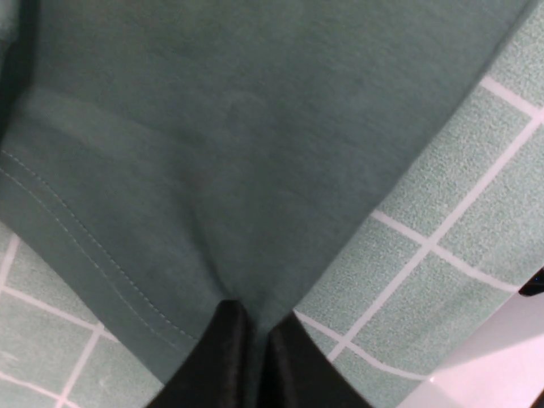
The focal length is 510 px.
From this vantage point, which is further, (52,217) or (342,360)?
(342,360)

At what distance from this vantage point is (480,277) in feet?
0.57

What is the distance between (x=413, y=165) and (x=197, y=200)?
2.57 inches

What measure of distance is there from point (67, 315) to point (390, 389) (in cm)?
12.6

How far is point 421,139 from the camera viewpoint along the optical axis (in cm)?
14.6

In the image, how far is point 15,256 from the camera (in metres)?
0.18

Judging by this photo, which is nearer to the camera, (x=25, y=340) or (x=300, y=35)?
(x=300, y=35)

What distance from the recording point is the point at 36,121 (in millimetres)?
140

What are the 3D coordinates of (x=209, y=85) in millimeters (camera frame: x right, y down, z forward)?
(-17, -32, 137)

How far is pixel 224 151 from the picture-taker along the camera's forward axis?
0.466ft

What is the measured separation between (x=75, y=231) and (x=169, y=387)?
0.09m

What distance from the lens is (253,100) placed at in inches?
5.40

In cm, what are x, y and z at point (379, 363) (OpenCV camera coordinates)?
(4.0, 5.9, 19.2)

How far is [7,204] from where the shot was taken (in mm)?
153

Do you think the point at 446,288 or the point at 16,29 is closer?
the point at 16,29

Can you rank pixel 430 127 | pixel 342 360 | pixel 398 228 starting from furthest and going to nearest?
pixel 342 360 → pixel 398 228 → pixel 430 127

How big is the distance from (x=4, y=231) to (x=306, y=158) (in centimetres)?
10.9

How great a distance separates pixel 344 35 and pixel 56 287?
131mm

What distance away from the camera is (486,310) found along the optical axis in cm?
17.9

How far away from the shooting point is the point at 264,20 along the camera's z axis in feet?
0.43

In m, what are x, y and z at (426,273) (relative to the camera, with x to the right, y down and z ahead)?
(0.051, 0.023, 0.173)

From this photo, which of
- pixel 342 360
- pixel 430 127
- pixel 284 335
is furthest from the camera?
pixel 342 360
